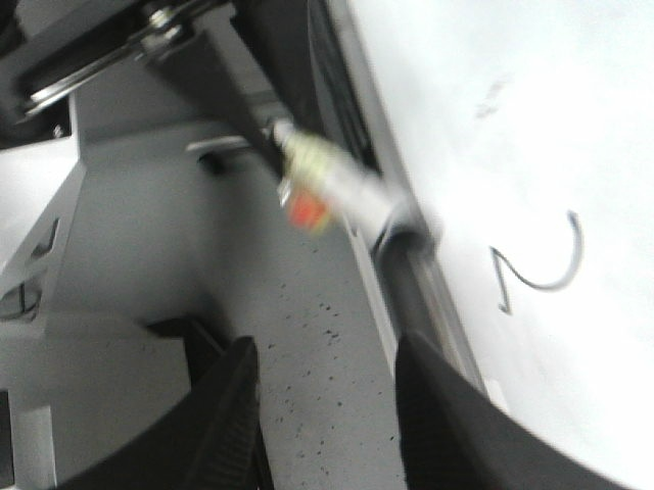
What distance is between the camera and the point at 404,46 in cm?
36.6

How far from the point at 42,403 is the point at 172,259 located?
2.356ft

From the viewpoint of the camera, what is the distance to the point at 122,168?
1.36 metres

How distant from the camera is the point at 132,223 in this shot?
1301 millimetres

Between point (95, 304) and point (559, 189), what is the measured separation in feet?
3.93

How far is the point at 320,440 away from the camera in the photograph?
108.3 centimetres

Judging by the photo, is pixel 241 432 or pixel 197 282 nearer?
pixel 241 432

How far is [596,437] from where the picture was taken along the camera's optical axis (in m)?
0.25

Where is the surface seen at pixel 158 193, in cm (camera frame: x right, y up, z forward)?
(-45.3, 10.8, 132.4)

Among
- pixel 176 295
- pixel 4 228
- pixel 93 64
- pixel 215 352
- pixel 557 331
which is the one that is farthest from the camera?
pixel 176 295

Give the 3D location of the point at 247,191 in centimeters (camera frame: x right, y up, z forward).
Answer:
(-21.6, 11.2, 130.2)

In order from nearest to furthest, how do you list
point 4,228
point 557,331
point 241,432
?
point 241,432
point 557,331
point 4,228

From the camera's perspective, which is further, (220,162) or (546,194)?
(220,162)

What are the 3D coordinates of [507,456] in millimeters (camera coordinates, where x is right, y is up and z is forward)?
(24, -30, 68)

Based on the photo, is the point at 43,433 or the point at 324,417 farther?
the point at 324,417

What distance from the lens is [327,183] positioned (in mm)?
183

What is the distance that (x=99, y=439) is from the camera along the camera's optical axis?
2.059ft

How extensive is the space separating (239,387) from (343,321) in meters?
1.11

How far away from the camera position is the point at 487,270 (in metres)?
0.30

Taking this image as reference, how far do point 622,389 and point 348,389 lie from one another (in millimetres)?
933

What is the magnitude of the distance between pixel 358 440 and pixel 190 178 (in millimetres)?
774

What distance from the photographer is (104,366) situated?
697 millimetres
